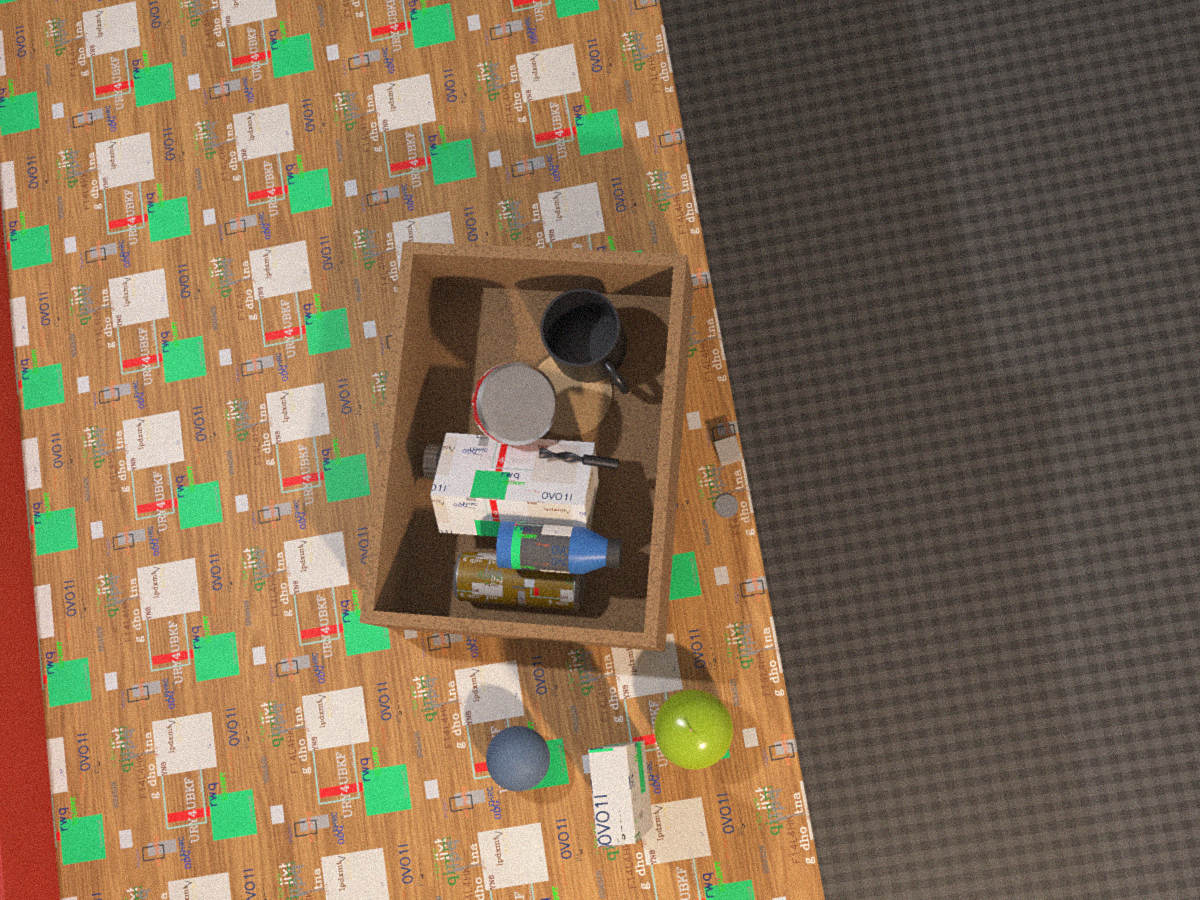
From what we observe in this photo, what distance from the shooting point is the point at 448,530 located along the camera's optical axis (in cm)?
149.8

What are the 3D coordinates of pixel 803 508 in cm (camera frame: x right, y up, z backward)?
(30.5, -8.8, -214.3)

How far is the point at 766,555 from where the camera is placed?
2.137m

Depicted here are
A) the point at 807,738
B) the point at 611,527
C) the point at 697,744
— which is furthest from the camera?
the point at 807,738

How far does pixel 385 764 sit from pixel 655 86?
2.663ft

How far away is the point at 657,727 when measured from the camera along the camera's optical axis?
1447mm

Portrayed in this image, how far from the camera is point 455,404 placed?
62.48 inches

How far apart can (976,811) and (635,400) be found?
893 mm

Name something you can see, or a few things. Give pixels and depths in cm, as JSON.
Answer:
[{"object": "can", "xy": [514, 403], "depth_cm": 145.4}]

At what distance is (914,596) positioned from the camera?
210.0 centimetres

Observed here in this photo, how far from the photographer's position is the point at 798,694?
2096mm

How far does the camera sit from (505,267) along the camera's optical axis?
1.520m

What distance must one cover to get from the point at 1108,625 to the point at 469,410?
104.2 cm

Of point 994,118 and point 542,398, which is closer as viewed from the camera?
point 542,398

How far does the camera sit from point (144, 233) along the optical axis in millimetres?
1673

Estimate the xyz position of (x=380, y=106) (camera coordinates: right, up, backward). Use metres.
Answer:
(-0.256, 0.400, -1.664)

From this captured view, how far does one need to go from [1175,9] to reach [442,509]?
148.2 centimetres

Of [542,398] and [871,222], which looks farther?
[871,222]
